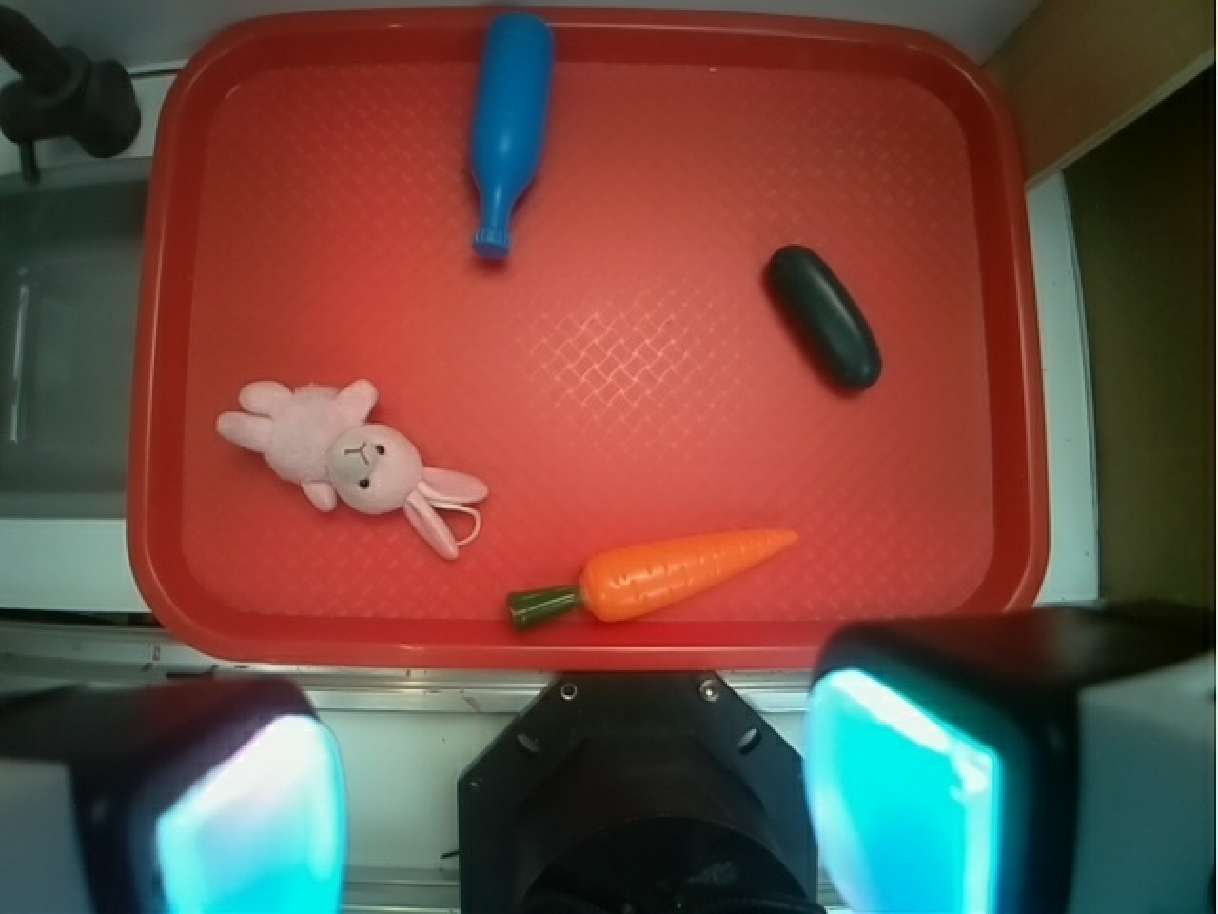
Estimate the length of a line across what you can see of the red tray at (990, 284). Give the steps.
Physical span ≈ 41.7 cm
Edge pixels: (137, 340), (1036, 340)
Span in pixels = 1036 - 137 = 899 px
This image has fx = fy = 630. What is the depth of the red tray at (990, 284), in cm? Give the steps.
Distance = focal length * physical span / span in pixels = 630 * 41.7 / 899 = 29.2 cm
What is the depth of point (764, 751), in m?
0.257
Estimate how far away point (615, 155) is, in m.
0.295
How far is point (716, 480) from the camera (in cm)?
28.5
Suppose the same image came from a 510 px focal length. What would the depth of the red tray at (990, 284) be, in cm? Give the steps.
Distance = focal length * physical span / span in pixels = 510 * 41.7 / 899 = 23.7 cm
